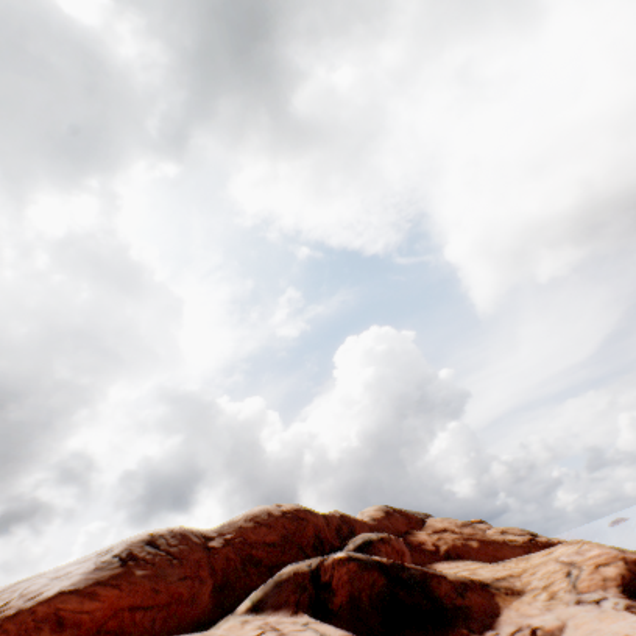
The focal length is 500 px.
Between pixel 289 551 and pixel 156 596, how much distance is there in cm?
756

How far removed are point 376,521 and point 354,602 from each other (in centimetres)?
1452

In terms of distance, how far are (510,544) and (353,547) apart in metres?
17.1

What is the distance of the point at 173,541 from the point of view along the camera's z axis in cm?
2485

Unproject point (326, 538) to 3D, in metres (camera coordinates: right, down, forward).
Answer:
(0.48, 13.60, 28.03)

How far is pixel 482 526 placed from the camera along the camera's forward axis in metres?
51.1

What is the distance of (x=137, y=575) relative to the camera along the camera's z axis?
21.3 metres

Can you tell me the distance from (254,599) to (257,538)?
17.5 feet

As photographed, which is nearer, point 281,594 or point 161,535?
point 281,594

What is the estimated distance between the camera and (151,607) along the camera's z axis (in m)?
20.8

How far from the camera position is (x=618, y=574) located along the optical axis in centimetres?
2113

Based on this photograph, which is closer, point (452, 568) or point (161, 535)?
point (161, 535)

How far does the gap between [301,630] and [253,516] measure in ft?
36.2

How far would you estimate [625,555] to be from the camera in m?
23.6

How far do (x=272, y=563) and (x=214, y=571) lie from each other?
3.26 m

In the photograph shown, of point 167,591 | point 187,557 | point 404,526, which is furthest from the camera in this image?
point 404,526

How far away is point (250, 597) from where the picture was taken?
20.6 m

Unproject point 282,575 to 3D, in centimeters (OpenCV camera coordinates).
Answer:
(-158, 1203, 2118)

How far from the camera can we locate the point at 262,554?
2530 cm

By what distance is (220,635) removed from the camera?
16768mm

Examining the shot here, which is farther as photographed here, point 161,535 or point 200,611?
point 161,535

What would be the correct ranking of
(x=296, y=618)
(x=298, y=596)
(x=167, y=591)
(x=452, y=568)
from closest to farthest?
(x=296, y=618)
(x=298, y=596)
(x=167, y=591)
(x=452, y=568)

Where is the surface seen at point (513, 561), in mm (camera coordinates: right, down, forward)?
(11176, 14676, 27560)
